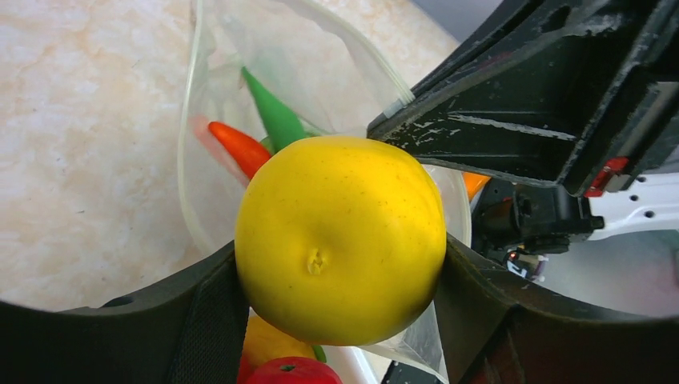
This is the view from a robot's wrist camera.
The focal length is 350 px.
**Moving the red pepper near (x=300, y=368) and the yellow lemon near (x=340, y=223) only sideways so that one eclipses the other as seen from the camera, which gets eclipsed, the yellow lemon near (x=340, y=223) or the red pepper near (x=300, y=368)? Answer in JSON.**
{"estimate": "the red pepper"}

**Sorting objects by depth in ascending order, with depth measured from the camera, which comes first, the red pepper near (x=300, y=368) or the yellow lemon near (x=340, y=223)? Answer in JSON.**
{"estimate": "the yellow lemon"}

